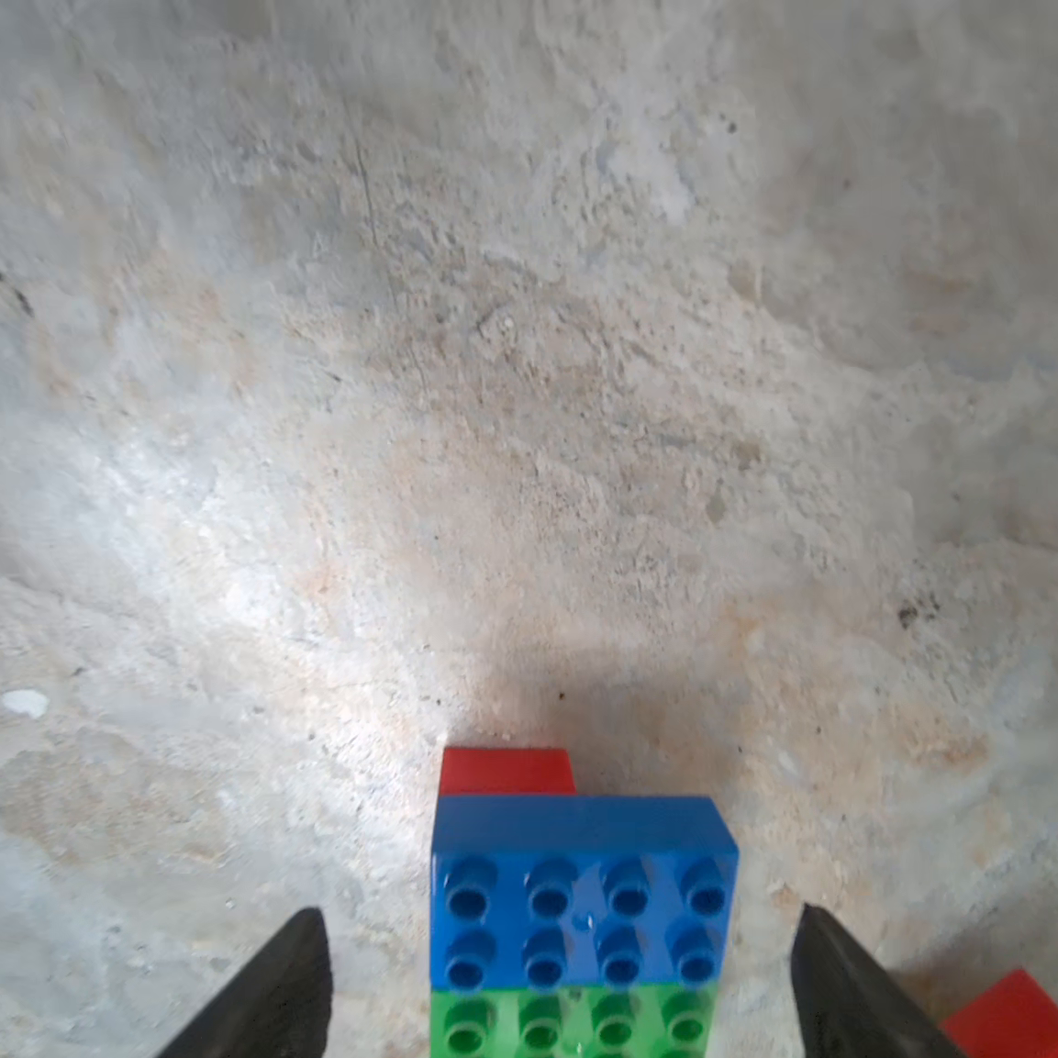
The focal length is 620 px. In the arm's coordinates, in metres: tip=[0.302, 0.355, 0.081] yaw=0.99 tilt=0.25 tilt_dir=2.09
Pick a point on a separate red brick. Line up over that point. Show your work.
Separate red brick: at (1033, 1038)
Spot straight below the gripper: (537, 794)
Offset right in the picture ≈ 0.126 m
Offset up in the picture ≈ -0.068 m
Picture right, in the arm's axes = (cos(yaw), sin(yaw)) = (cos(0.99), sin(0.99)) = (0.549, 0.836)
Picture up, in the arm's axes = (-sin(yaw), cos(yaw)) = (-0.836, 0.549)
Move = offset right × picture right + offset up × picture up = 0.126 × (0.549, 0.836) + (-0.068) × (-0.836, 0.549) = (0.126, 0.068) m
Goal = tip + move = (0.302, 0.355) + (0.126, 0.068) = (0.428, 0.423) m
Distance to move = √(0.126² + 0.068²) = 0.143 m
Lined up to begin with (within 0.02 m)? 0.143 ≥ 0.02, so no
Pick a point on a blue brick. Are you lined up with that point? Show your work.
Blue brick: at (579, 896)
Spot straight below the gripper: (537, 794)
Offset right in the picture ≈ 0.008 m
Offset up in the picture ≈ -0.014 m
Picture right, in the arm's axes = (cos(yaw), sin(yaw)) = (cos(0.99), sin(0.99)) = (0.549, 0.836)
Picture up, in the arm's axes = (-sin(yaw), cos(yaw)) = (-0.836, 0.549)
Move = offset right × picture right + offset up × picture up = 0.008 × (0.549, 0.836) + (-0.014) × (-0.836, 0.549) = (0.016, -0.001) m
Goal = tip + move = (0.302, 0.355) + (0.016, -0.001) = (0.318, 0.354) m
Distance to move = √(0.016² + (-0.001)²) = 0.016 m
Lined up (within 0.02 m)? 0.016 < 0.02, so yes
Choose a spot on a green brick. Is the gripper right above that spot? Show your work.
Green brick: at (576, 1045)
Spot straight below the gripper: (537, 794)
Offset right in the picture ≈ 0.008 m
Offset up in the picture ≈ -0.051 m
Picture right, in the arm's axes = (cos(yaw), sin(yaw)) = (cos(0.99), sin(0.99)) = (0.549, 0.836)
Picture up, in the arm's axes = (-sin(yaw), cos(yaw)) = (-0.836, 0.549)
Move = offset right × picture right + offset up × picture up = 0.008 × (0.549, 0.836) + (-0.051) × (-0.836, 0.549) = (0.047, -0.021) m
Goal = tip + move = (0.302, 0.355) + (0.047, -0.021) = (0.349, 0.334) m
Distance to move = √(0.047² + (-0.021)²) = 0.051 m
Lined up (within 0.02 m)? 0.051 ≥ 0.02, so no
